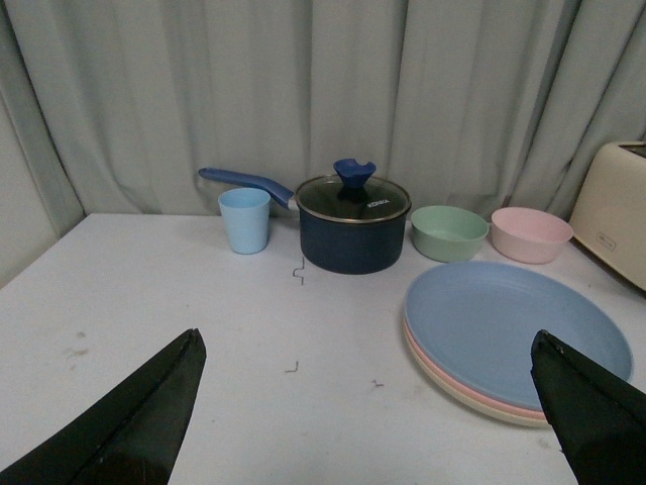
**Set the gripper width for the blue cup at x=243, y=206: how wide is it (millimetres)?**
63 mm wide.

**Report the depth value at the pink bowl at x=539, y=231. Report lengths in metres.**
Roughly 0.666 m.

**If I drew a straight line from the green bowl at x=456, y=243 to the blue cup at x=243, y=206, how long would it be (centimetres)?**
About 32.7 cm apart.

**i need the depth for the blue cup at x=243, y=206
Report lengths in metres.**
It's roughly 0.633 m from the lens.

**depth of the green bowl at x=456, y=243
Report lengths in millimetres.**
It's about 586 mm away.

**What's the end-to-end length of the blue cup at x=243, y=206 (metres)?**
Roughly 0.102 m at its longest.

